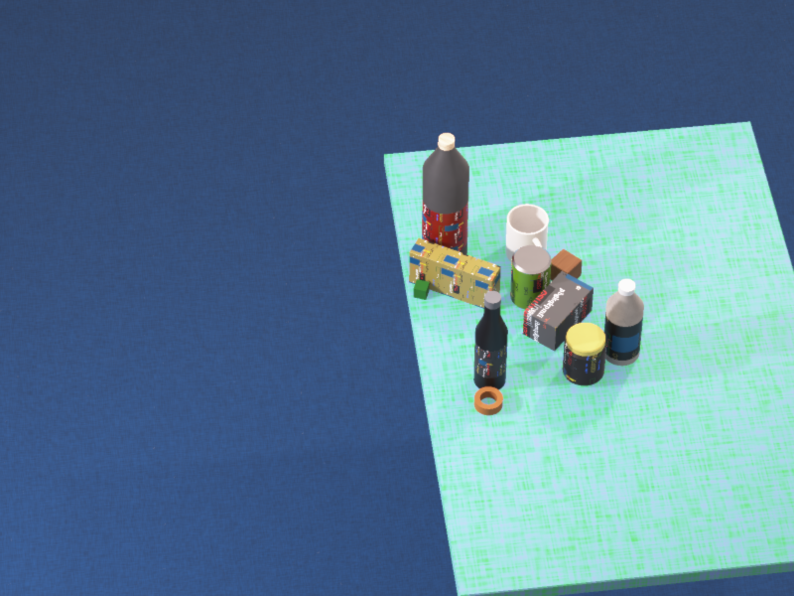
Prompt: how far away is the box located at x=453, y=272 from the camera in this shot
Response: About 17.9 feet.

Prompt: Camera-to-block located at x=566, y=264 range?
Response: About 18.1 feet.

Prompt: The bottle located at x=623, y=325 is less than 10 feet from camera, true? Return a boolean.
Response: False

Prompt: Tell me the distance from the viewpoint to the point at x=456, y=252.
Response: About 18.0 feet.

